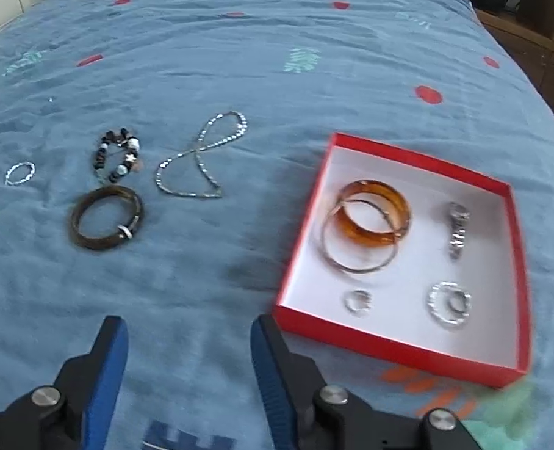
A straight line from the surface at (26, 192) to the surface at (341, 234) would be 34 centimeters long.
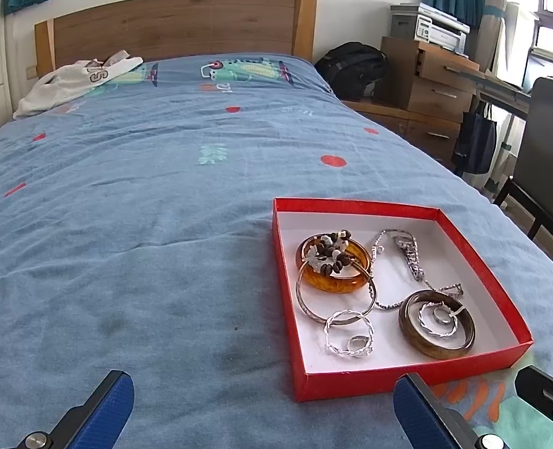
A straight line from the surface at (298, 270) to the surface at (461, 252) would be 18 centimeters long.
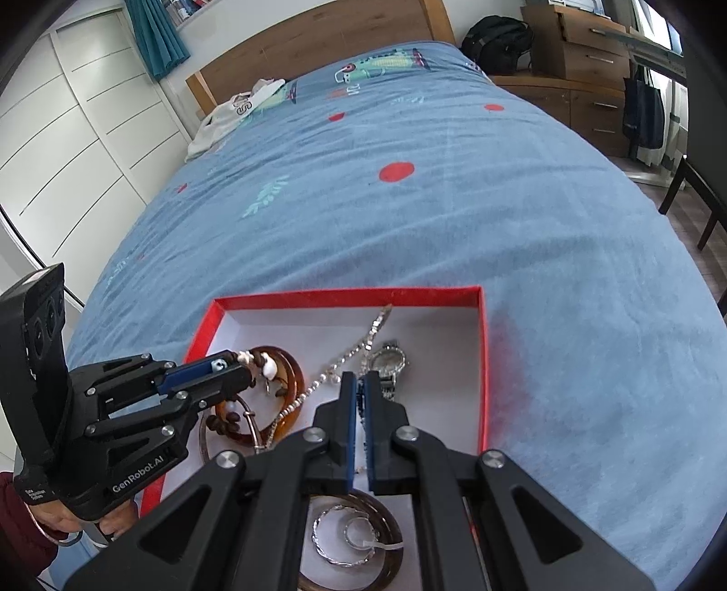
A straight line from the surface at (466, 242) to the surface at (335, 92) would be 94 centimeters long.
